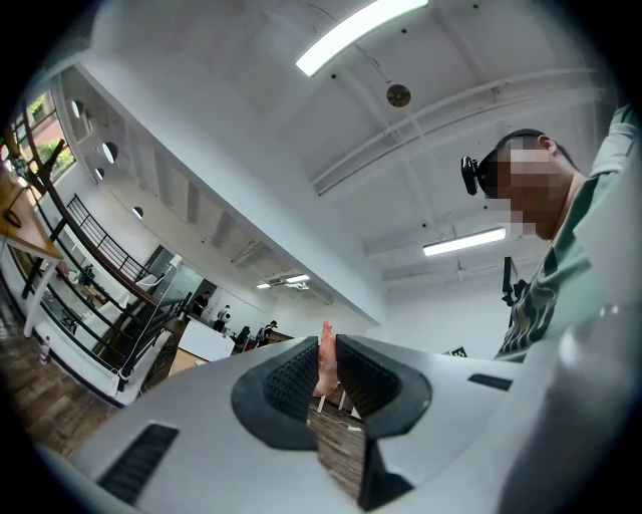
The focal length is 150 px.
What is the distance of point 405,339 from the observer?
2.636m

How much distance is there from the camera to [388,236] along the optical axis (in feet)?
9.018

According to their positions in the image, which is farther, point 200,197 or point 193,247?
point 193,247

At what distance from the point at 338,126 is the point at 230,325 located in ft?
21.891

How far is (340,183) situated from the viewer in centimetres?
215.0

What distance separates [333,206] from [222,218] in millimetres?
3717

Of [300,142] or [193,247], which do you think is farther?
[193,247]

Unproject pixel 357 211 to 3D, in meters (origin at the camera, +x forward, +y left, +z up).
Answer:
(2.554, -0.616, 0.846)

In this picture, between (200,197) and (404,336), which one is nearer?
(404,336)

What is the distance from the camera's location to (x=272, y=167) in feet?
6.307

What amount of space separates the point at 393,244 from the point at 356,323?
2.290 meters

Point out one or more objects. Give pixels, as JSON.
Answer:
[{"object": "shrimp", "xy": [325, 359]}]

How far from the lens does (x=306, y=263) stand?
197.2cm

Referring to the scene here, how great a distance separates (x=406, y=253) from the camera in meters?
2.753

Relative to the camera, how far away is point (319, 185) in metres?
2.349

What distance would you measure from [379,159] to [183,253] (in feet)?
24.456

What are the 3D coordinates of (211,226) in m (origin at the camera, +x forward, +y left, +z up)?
(4.817, 4.128, 1.228)

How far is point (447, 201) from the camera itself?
1.824 m
